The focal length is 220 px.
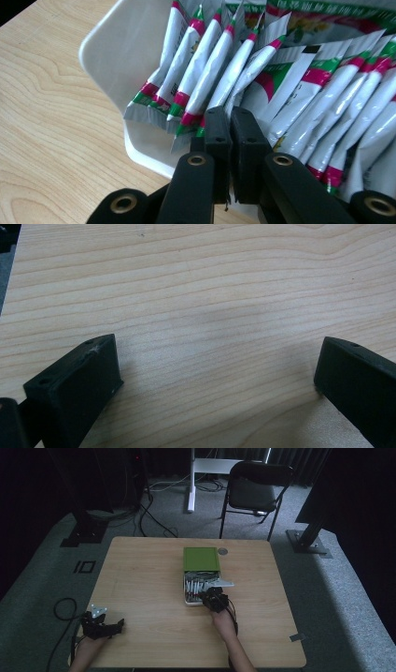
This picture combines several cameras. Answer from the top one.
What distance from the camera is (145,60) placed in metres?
0.13

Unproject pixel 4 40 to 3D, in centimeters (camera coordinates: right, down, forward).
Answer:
(-28.8, -10.7, 34.0)

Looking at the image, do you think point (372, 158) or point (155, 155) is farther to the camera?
point (155, 155)

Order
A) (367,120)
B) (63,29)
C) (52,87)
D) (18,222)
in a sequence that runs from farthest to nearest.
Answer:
(63,29)
(52,87)
(18,222)
(367,120)

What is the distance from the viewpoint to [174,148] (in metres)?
0.13

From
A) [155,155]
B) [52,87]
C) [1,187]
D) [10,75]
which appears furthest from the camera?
[10,75]

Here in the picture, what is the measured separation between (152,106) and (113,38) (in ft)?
0.13

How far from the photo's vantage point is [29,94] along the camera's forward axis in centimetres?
26.1

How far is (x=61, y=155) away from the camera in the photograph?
0.672 ft

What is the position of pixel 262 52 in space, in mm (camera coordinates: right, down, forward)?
(32, -30, 110)

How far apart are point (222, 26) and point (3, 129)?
0.26 metres

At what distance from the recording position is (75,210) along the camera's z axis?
174mm

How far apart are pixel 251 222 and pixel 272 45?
0.363 ft

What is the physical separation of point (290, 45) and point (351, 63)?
3.5 cm

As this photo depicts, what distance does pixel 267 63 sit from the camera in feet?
0.36

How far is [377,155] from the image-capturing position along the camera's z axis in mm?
80

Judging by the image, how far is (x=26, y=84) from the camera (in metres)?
0.27

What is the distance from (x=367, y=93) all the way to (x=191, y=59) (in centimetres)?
8.3

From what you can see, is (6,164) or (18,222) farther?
(6,164)

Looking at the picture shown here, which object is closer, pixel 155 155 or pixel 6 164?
pixel 155 155

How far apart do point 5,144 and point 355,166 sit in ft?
0.95

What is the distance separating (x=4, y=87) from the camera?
280 mm

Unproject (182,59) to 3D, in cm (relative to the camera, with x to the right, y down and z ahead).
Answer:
(-0.8, -2.9, 12.5)
